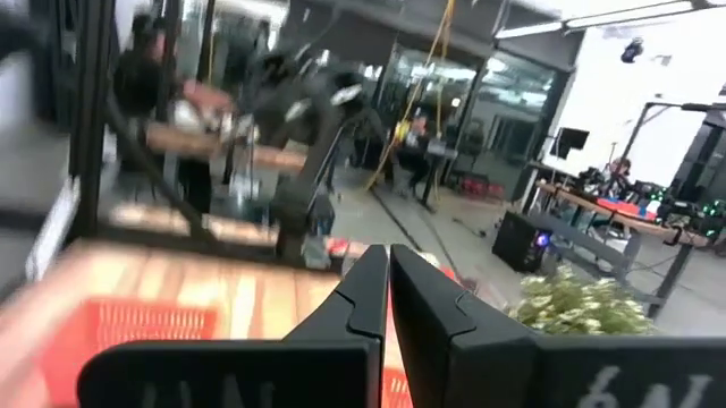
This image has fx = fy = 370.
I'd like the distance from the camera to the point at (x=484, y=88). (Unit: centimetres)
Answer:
It's roughly 444.3 cm from the lens.
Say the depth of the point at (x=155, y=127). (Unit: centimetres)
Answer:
Maybe 148.4 cm.
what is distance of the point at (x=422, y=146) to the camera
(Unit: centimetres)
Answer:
I'd estimate 406.2 cm.
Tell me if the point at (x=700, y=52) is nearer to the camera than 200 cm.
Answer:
Nope.
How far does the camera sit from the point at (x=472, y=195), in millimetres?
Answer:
4804 mm or so.
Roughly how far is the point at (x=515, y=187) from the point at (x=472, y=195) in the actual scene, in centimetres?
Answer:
58.2 cm
